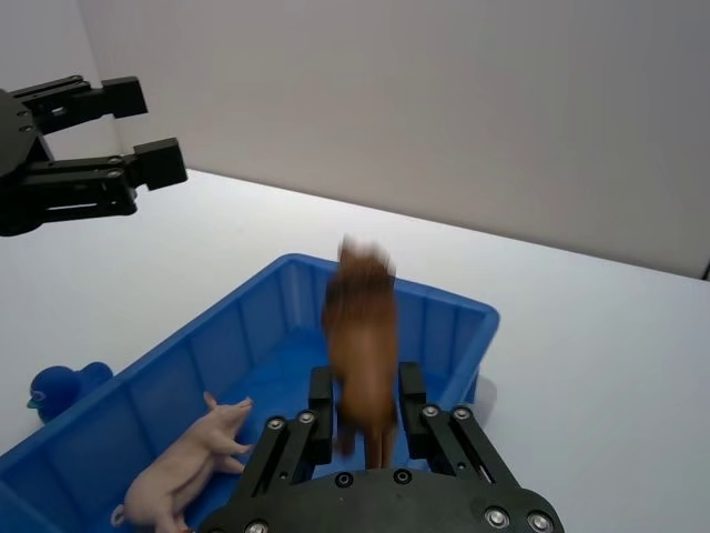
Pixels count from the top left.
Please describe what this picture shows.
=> A black robotic gripper holds a blurred brown animal figure over a blue bin containing a pink toy pig, with a blue toy duck beside the bin and another black gripper at the upper left.
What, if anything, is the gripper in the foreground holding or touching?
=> It is holding a brown toy animal between its jaws.
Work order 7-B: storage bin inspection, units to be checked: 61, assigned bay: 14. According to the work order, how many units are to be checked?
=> 61 units
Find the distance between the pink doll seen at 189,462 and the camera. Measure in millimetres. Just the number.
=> 231
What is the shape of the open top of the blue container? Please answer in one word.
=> Rectangular
